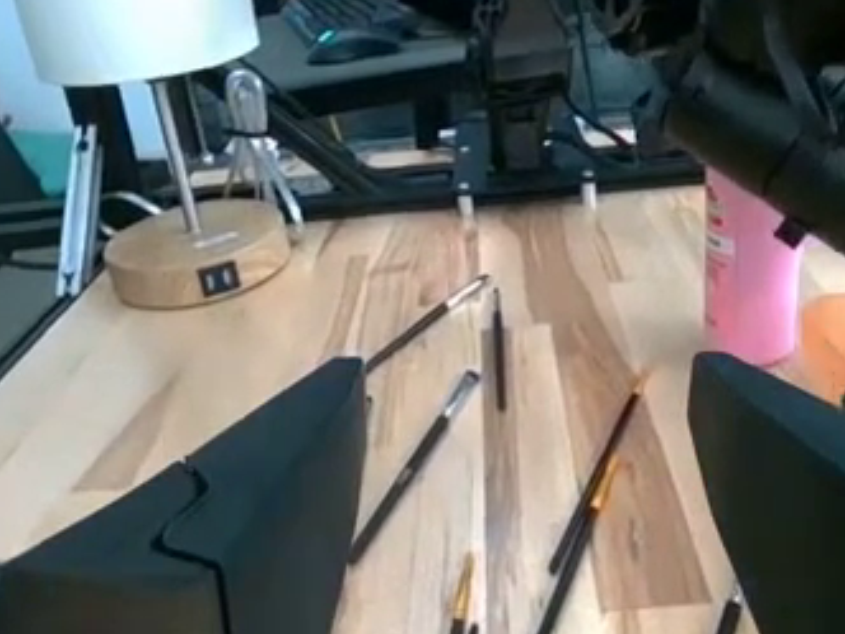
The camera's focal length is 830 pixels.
Say whether the arm needs to shift left or right to align with the taller pink bottle at (x=749, y=309).
right

How far in the gripper's pointing direction does the taller pink bottle at (x=749, y=309) lie beyond the fingertips? (Unit: inches)
12.3 in

